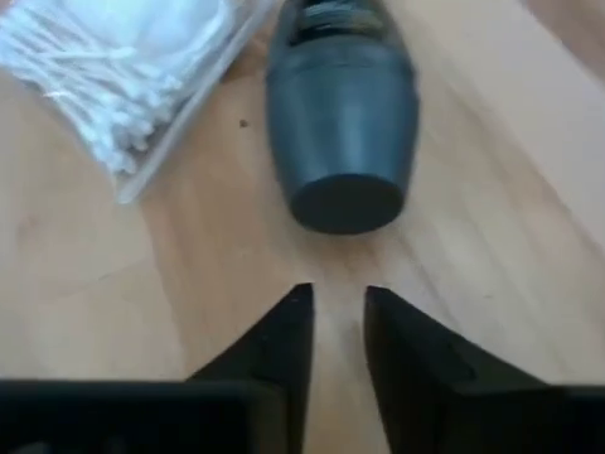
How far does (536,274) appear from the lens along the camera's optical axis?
128mm

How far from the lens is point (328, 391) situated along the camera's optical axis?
0.117 meters

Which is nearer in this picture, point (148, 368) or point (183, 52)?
point (148, 368)

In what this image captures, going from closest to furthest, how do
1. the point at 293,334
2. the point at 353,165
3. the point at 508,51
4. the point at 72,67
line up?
the point at 293,334, the point at 353,165, the point at 72,67, the point at 508,51

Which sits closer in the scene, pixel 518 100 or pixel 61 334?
pixel 61 334

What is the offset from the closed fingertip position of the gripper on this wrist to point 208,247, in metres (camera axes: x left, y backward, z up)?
(0.041, -0.027, 0.012)

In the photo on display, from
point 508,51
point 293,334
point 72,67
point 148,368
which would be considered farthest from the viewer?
point 508,51

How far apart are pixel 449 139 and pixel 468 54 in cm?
4.3

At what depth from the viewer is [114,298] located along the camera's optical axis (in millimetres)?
131

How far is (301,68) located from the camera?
11.0 centimetres

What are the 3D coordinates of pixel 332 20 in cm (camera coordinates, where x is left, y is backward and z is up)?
(-0.8, -11.7, 5.9)

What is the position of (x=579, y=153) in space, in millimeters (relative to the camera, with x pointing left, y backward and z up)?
(-97, -144, 26)

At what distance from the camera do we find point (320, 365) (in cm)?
12.0

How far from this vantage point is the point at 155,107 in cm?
14.3

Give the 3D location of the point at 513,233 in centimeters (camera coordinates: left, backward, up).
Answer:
(-6.9, -13.4, -0.2)

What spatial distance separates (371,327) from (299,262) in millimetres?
42

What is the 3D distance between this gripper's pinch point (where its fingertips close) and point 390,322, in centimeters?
2.8

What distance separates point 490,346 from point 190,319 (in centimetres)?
9.0

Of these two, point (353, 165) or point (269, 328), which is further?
point (353, 165)

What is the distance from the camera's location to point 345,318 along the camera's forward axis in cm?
12.5

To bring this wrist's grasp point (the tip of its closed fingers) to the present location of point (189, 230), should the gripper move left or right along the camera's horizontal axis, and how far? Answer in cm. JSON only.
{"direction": "left", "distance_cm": 4.8}

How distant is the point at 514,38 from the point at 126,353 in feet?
0.612

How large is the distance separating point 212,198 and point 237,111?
0.038 metres

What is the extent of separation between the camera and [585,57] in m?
0.161

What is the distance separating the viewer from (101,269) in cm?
13.5

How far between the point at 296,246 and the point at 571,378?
0.088m

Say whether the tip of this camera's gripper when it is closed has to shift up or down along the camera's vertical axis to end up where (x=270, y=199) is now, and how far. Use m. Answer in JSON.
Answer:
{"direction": "up", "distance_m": 0.028}
